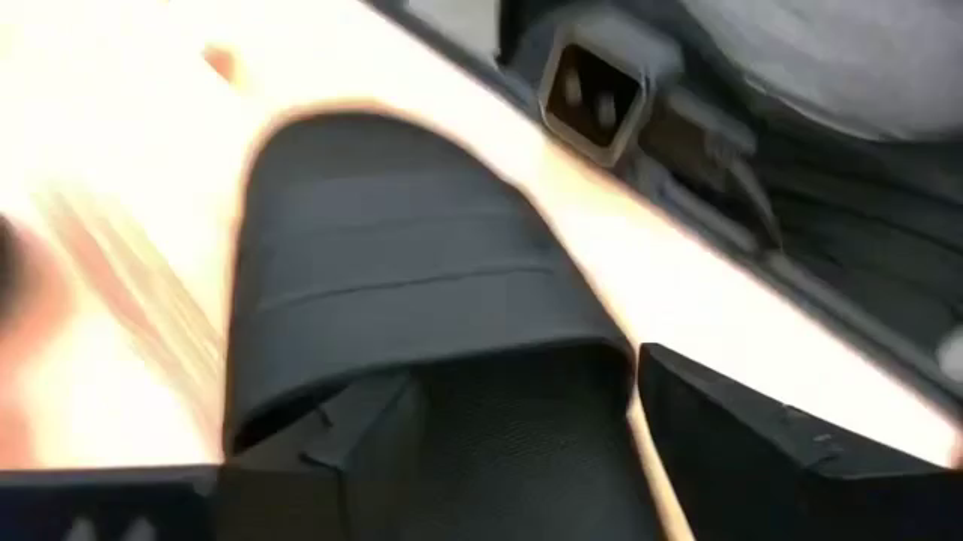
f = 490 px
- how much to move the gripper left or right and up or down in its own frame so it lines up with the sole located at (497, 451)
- It's 0.007 m left and 0.031 m down in the gripper's frame.
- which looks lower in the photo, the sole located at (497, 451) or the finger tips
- The sole located at (497, 451) is lower in the photo.
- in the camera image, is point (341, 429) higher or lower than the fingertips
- Point (341, 429) is lower in the camera image.
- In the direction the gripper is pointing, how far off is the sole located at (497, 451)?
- Estimated 0.007 m.
